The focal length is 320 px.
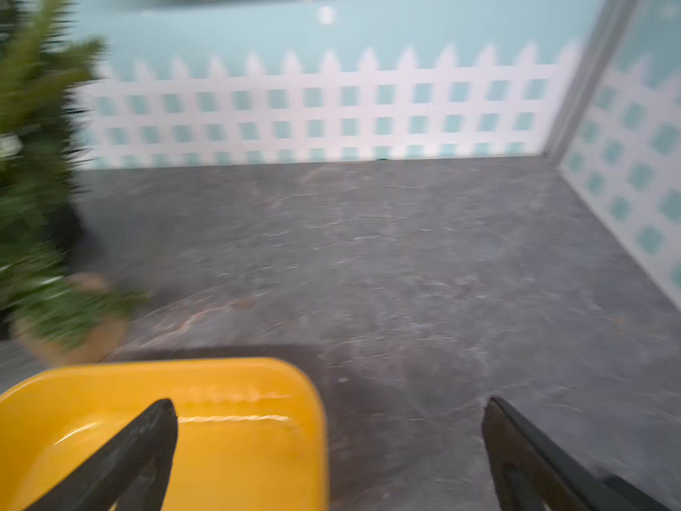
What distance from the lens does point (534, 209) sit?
1.496 ft

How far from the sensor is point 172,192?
1.650 feet

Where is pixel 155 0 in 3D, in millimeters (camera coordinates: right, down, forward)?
(-266, -341, 432)

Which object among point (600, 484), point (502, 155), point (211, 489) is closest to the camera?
point (600, 484)

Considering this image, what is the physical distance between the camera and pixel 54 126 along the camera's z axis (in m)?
0.201

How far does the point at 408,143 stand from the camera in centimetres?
57.8

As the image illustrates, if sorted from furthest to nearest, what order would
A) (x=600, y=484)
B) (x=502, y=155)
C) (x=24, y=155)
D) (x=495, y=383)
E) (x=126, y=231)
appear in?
(x=502, y=155) > (x=126, y=231) > (x=495, y=383) > (x=24, y=155) > (x=600, y=484)

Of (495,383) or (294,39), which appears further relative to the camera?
(294,39)

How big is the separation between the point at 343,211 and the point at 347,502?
31.9 centimetres

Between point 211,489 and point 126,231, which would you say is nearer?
point 211,489

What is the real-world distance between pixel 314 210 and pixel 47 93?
1.028 feet

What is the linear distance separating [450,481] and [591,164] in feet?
1.667

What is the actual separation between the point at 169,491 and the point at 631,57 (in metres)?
0.699

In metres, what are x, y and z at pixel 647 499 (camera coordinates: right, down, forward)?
(0.206, 0.152, 0.223)

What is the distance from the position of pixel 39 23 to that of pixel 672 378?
1.822 ft

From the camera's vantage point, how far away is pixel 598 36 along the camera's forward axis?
462 mm

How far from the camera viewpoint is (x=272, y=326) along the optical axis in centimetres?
33.4

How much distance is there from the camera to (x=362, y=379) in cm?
29.5

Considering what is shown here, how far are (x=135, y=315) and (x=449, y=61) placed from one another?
549 millimetres

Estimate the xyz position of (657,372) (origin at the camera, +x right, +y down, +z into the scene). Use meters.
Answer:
(0.288, 0.099, 0.298)

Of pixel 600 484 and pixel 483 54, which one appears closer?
pixel 600 484

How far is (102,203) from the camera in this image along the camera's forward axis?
48.7cm

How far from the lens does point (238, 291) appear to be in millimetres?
366
